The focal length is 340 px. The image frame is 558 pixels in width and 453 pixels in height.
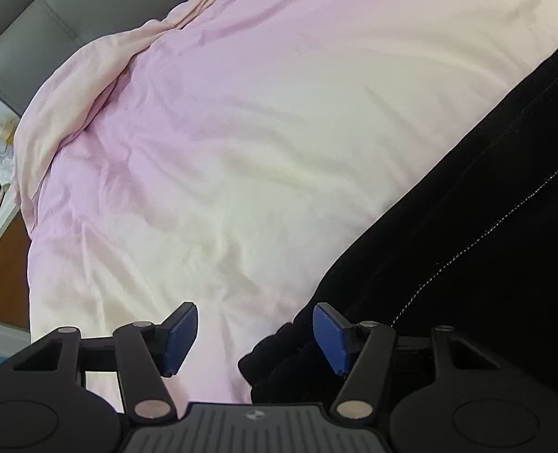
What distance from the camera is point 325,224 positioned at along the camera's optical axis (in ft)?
0.845

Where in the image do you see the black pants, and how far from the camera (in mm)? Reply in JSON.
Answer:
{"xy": [483, 220], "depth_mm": 190}

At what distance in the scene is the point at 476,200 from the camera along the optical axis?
0.643ft

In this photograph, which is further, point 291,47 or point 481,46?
point 291,47

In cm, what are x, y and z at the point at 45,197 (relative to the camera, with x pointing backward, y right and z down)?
(-46.1, -37.3, -4.8)

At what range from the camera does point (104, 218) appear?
384 millimetres

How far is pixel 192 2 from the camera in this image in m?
0.519

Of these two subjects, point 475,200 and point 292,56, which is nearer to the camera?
point 475,200

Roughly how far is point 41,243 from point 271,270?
0.361 meters

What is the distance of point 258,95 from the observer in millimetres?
342

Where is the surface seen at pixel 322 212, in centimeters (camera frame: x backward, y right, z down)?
(-26.2, 3.3, -1.1)

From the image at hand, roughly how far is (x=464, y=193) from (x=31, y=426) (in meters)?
0.236

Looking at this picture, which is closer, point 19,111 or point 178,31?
point 178,31

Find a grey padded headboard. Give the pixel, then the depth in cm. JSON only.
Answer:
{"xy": [36, 8], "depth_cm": 57.4}

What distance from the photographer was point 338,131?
0.282 metres

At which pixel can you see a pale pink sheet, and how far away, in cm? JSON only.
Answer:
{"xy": [230, 127], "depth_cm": 34.6}

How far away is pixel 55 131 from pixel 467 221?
0.579 m

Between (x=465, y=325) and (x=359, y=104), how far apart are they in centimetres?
20.0

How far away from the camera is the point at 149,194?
1.212 feet

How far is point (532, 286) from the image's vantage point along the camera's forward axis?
0.522 ft
